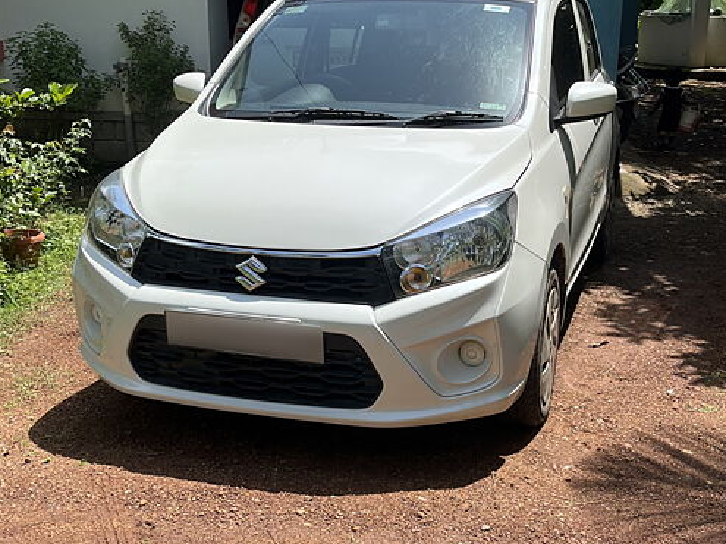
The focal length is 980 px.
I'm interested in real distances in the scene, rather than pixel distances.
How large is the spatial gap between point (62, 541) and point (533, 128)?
2.58 m

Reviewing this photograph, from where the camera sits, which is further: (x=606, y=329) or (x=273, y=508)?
(x=606, y=329)

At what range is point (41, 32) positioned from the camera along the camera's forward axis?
9051 mm

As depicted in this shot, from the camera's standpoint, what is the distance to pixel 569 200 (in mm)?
4733

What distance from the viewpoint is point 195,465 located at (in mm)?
3944

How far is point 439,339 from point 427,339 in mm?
47

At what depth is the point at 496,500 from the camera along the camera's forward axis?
3676 millimetres

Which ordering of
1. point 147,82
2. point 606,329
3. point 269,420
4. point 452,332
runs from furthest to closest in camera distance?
point 147,82 > point 606,329 > point 269,420 > point 452,332

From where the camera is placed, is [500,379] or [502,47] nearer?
[500,379]

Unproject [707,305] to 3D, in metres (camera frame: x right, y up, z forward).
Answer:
(2.16, -0.21, 6.08)

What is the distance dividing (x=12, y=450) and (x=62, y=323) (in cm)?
155

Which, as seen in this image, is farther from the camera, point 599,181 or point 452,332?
point 599,181

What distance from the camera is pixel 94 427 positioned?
14.1ft

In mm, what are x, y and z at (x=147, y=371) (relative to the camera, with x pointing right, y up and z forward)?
(-860, -398, 3956)

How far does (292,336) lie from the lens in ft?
11.9

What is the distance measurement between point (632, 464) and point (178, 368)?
1.89m

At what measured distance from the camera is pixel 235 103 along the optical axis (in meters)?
4.88

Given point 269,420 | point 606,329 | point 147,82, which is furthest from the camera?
point 147,82

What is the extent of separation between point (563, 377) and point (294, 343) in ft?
5.99

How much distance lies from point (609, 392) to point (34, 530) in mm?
2686

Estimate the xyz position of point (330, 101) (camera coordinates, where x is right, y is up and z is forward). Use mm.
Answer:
(-155, 819, 4740)

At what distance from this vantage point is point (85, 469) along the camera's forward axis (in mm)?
3902

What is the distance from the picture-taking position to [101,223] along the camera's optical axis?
4.12m
